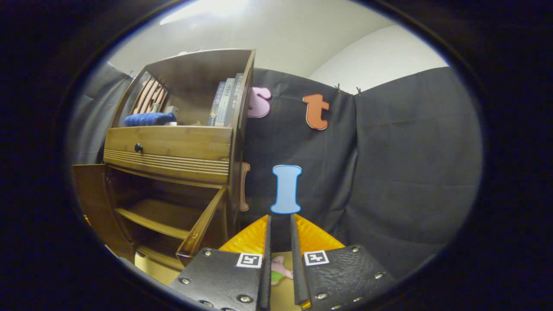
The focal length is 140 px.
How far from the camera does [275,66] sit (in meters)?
1.701

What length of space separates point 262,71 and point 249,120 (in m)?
0.428

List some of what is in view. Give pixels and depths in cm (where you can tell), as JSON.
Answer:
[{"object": "knobbed drawer", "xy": [168, 148], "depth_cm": 26.8}, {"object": "blue cloth", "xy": [148, 119]}, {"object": "pink toy", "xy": [278, 268]}]

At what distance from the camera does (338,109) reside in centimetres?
81.8

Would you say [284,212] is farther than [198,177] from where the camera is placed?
Yes

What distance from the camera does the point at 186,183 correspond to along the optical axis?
0.284 m

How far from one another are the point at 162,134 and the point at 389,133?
0.970 meters

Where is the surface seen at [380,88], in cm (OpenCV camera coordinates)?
(68.3, -52.2, 60.0)

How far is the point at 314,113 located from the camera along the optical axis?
2.539 ft

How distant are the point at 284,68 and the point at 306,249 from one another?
7.739 feet

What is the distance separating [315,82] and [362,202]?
95.1 centimetres

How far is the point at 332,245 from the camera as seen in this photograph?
0.257ft

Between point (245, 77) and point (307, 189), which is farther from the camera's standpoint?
point (307, 189)

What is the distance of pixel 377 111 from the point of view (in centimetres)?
64.1

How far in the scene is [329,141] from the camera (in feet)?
2.573

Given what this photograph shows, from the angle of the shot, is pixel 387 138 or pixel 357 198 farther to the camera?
pixel 357 198

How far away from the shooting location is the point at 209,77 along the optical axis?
525 mm

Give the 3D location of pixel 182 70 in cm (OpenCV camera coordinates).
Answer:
(-46.1, -49.4, 42.0)
